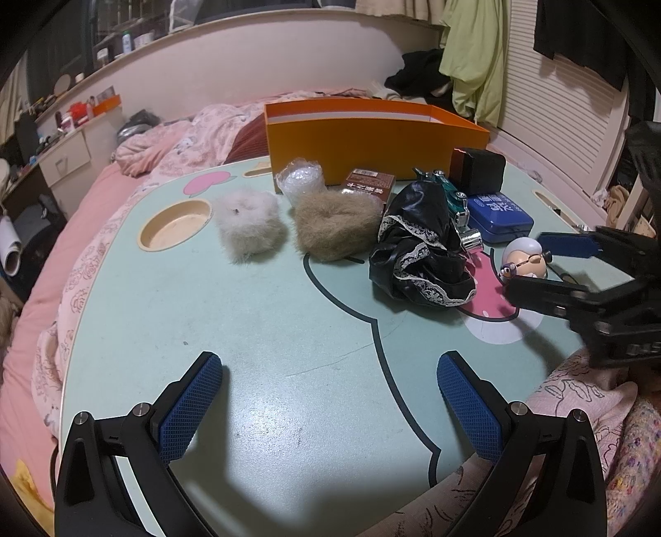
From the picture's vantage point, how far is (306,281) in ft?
0.486

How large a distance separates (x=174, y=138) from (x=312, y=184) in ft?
2.692

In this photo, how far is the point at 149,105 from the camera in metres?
0.842

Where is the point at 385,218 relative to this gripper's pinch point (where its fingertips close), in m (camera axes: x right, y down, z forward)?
(0.031, -0.070, 0.007)

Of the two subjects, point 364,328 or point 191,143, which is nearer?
point 364,328

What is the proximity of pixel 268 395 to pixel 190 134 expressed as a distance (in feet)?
2.500

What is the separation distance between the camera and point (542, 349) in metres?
0.111

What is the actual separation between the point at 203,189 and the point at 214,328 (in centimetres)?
17.8

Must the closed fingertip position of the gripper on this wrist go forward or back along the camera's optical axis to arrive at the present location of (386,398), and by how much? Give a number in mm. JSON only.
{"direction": "back", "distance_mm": 28}

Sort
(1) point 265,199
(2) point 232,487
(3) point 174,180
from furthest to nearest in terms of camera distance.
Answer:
(3) point 174,180 > (1) point 265,199 > (2) point 232,487

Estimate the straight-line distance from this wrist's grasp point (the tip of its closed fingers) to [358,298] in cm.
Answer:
3.1

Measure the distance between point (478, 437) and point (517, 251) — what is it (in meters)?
0.120

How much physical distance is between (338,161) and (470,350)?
7.01 inches

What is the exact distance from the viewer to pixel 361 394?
104mm

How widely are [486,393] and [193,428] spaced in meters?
0.106

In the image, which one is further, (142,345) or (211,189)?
(211,189)

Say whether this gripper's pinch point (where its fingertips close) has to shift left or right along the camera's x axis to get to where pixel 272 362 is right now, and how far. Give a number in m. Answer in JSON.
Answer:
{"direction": "left", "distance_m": 0.027}

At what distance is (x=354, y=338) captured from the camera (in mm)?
123

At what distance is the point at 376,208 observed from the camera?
0.506 ft

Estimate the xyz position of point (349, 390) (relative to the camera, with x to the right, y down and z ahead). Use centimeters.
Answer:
(0.8, 4.8, 10.6)

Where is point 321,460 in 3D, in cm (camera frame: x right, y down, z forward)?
(-0.4, 7.2, 8.4)

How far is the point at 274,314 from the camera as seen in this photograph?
133 mm

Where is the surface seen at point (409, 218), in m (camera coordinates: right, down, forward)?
(0.042, -0.034, 0.129)

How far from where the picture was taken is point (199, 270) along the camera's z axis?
15.5 cm

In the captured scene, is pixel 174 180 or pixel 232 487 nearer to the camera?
pixel 232 487

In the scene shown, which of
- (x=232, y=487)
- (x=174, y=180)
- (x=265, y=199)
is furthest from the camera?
(x=174, y=180)

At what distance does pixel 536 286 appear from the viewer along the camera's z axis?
9.9 centimetres
